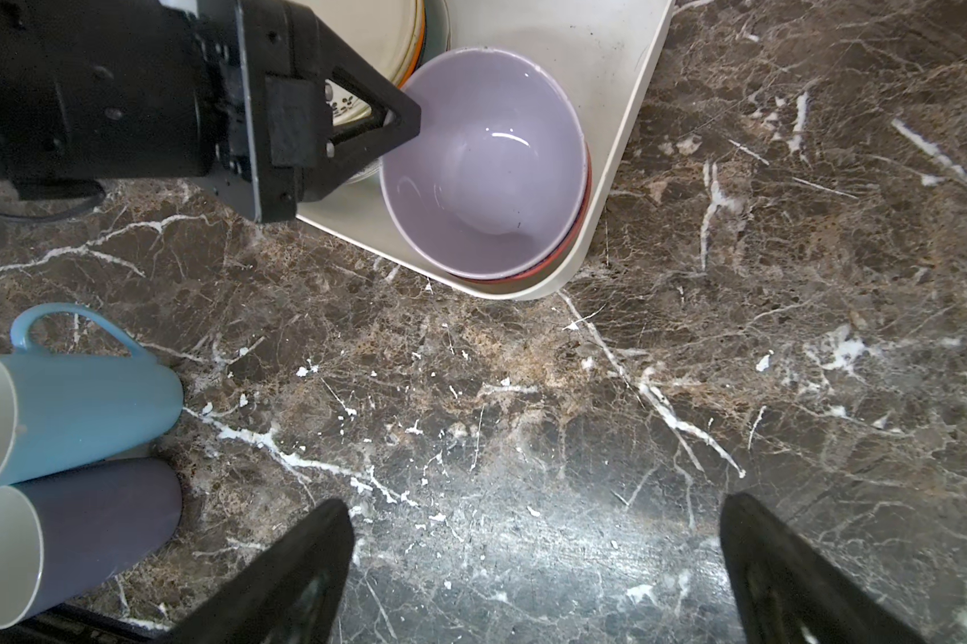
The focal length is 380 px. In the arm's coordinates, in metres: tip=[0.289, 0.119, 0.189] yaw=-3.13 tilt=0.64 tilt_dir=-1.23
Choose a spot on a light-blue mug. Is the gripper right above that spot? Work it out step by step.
Light-blue mug: at (93, 411)
Spot straight below the gripper: (594, 411)
Gap right in the picture ≈ -0.358 m
Gap up in the picture ≈ -0.001 m
Picture right, in the arm's axes = (cos(yaw), sin(yaw)) = (cos(-3.13), sin(-3.13)) = (-1.000, -0.012)
Picture up, in the arm's axes = (-sin(yaw), cos(yaw)) = (0.012, -1.000)
Move = gap right × picture right + gap up × picture up = -0.358 × (-1.000, -0.012) + (-0.001) × (0.012, -1.000) = (0.358, 0.005) m
Goal = tip + move = (0.289, 0.119) + (0.358, 0.005) = (0.647, 0.124) m
Distance to move = √(0.358² + 0.005²) = 0.358 m
Lined up (within 0.02 m)? 0.358 ≥ 0.02, so no
